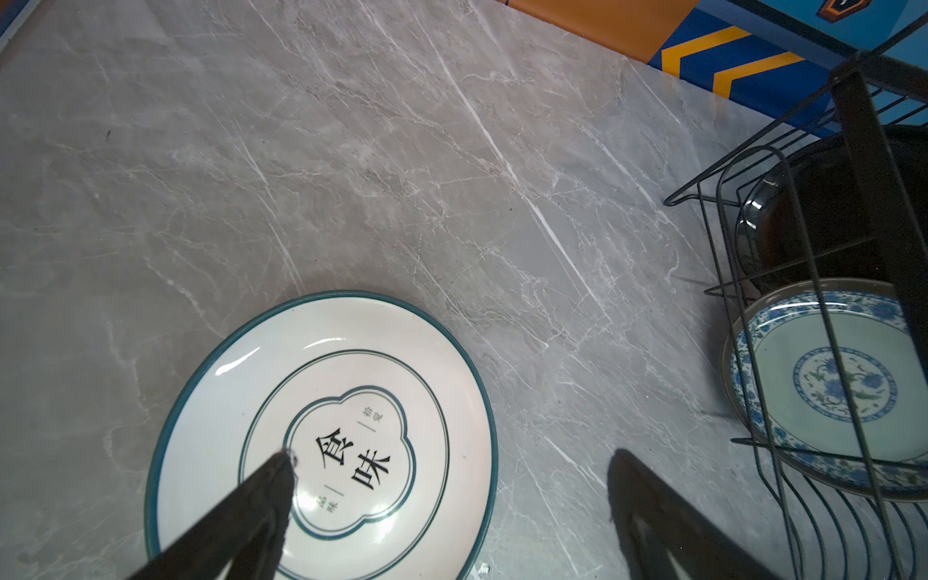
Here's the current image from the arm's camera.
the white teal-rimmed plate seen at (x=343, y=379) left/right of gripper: left
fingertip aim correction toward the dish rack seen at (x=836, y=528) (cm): right 35, down 23
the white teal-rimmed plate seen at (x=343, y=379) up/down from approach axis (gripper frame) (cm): down 5
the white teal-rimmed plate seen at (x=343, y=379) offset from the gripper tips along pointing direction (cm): 10
